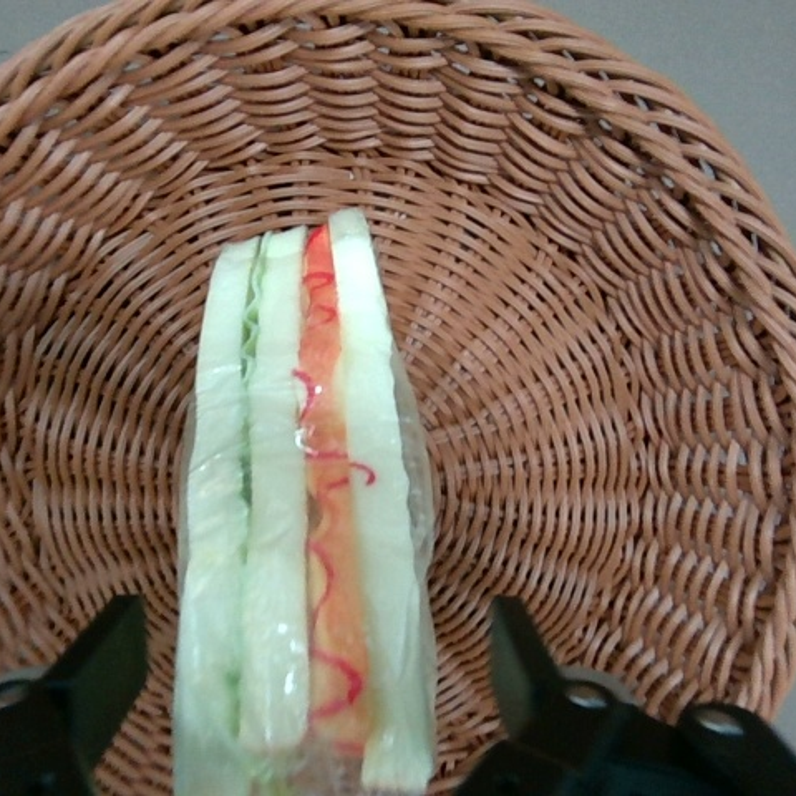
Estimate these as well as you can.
what's the side-to-side gap from the fingers to the basket at pixel x=632, y=382
1. right by 10.2 cm 2. left by 10.2 cm
1
relative position of the sandwich at pixel x=309, y=531 wrt fingertips in gripper coords
1. left by 0.0 cm, up by 3.3 cm, back by 3.0 cm 2. left by 0.0 cm, down by 3.3 cm, back by 3.0 cm
1
State the up/down offset of the basket at pixel x=632, y=382 from the gripper's pointing line in the gripper's frame.
1. down by 5.1 cm 2. up by 5.1 cm
2
If we only count the gripper's forward direction, how far is the basket at pixel x=632, y=382 from the fingertips?
1. 10.5 cm 2. 4.1 cm 3. 16.8 cm 4. 6.6 cm
4
